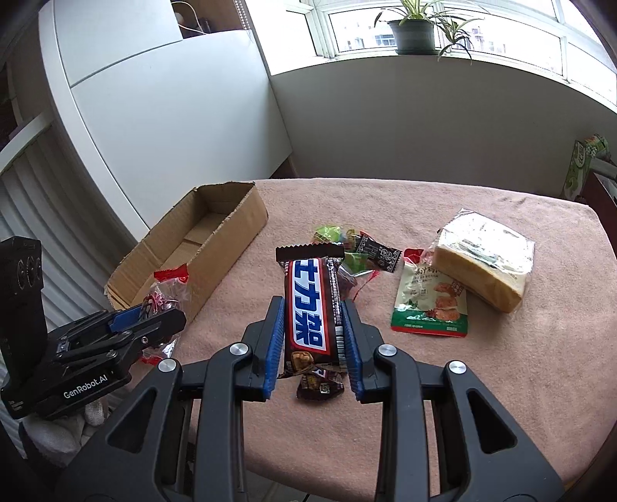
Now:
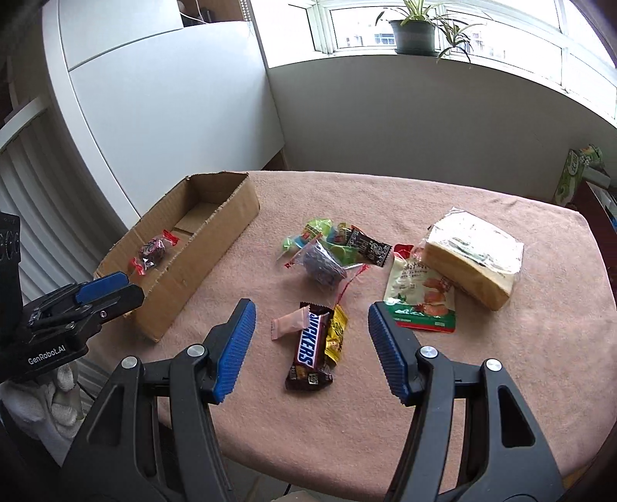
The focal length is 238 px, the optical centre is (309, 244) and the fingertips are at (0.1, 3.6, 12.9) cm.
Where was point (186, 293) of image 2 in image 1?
[197, 305]
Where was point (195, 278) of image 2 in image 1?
[205, 290]
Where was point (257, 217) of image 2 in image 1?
[265, 227]
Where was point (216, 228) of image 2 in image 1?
[225, 238]
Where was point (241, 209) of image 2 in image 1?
[249, 219]
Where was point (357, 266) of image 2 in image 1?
[367, 273]
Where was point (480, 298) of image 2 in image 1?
[492, 301]
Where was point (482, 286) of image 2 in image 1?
[494, 288]
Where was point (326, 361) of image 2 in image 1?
[337, 370]
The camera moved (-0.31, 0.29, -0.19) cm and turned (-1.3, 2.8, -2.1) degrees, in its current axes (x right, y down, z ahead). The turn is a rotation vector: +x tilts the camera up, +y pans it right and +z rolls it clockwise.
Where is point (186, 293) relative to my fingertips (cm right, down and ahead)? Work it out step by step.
In image 1: (197, 305)
Lens distortion: too large to triangulate
Estimated depth ~ 25.8 cm
Right of the camera ~ -15.0 cm
Down from the camera ~ 6.1 cm
From the fingertips = (right, down, depth) - fingertips = (-15.0, 6.1, 25.8) - (0.1, 3.6, 12.9) = (-15.1, 2.5, 12.9) cm
Between the fingers? no
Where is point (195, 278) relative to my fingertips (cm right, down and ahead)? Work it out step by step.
In image 1: (205, 290)
Lens distortion: small
Without the rotation = (205, 290) rotated by (1.3, -2.8, 2.1) degrees = (190, 281)
Parallax in x = 190 - 195 = -5 px, too small to triangulate
Estimated depth ~ 26.8 cm
Right of the camera ~ -14.1 cm
Down from the camera ~ 4.3 cm
From the fingertips = (right, down, depth) - fingertips = (-14.1, 4.3, 26.8) - (0.1, 3.6, 12.9) = (-14.2, 0.7, 13.9) cm
Between the fingers? no
